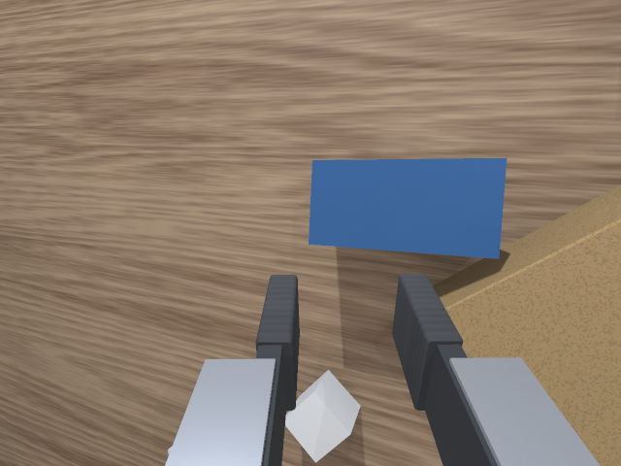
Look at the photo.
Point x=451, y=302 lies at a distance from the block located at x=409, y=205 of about 4.3 cm.
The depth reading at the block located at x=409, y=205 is 14.2 cm.
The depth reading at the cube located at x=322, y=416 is 18.1 cm.
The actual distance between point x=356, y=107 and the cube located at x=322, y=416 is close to 17.7 cm.
